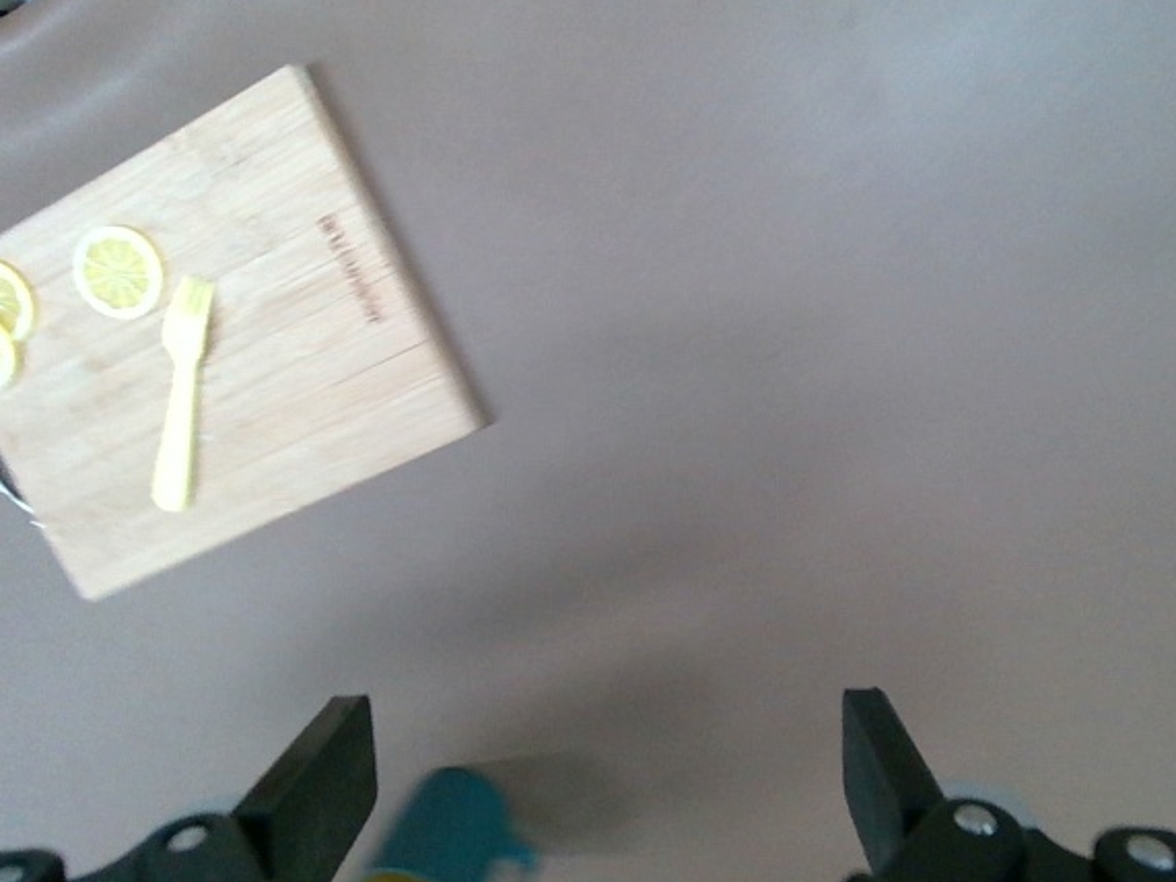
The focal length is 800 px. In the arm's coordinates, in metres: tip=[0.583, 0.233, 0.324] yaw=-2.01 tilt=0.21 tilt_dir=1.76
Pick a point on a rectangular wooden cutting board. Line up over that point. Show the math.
Rectangular wooden cutting board: at (332, 384)
Going straight down, the gripper lands at: (733, 379)
Error right in the image: about -0.248 m
Error up in the image: about -0.004 m
Image right, in the arm's axes = (cos(yaw), sin(yaw)) = (cos(-2.01), sin(-2.01)) = (-0.425, -0.905)
Image up, in the arm's axes = (-sin(yaw), cos(yaw)) = (0.905, -0.425)
Move = error right * image right + error up * image up = -0.248 * (-0.425, -0.905) + (-0.004) * (0.905, -0.425) = (0.102, 0.226) m
Goal = tip + move = (0.583, 0.233) + (0.102, 0.226) = (0.685, 0.459) m
Distance to move = sqrt(0.102^2 + 0.226^2) = 0.248 m
Already lined up (within 0.02 m)? 0.248 >= 0.02, so no
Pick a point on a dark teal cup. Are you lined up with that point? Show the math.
Dark teal cup: at (450, 837)
Going straight down, the gripper lands at: (733, 379)
Error right in the image: about -0.175 m
Error up in the image: about -0.293 m
Image right, in the arm's axes = (cos(yaw), sin(yaw)) = (cos(-2.01), sin(-2.01)) = (-0.425, -0.905)
Image up, in the arm's axes = (-sin(yaw), cos(yaw)) = (0.905, -0.425)
Move = error right * image right + error up * image up = -0.175 * (-0.425, -0.905) + (-0.293) * (0.905, -0.425) = (-0.191, 0.283) m
Goal = tip + move = (0.583, 0.233) + (-0.191, 0.283) = (0.392, 0.516) m
Distance to move = sqrt((-0.191)^2 + 0.283^2) = 0.341 m
Lined up (within 0.02 m)? 0.341 >= 0.02, so no
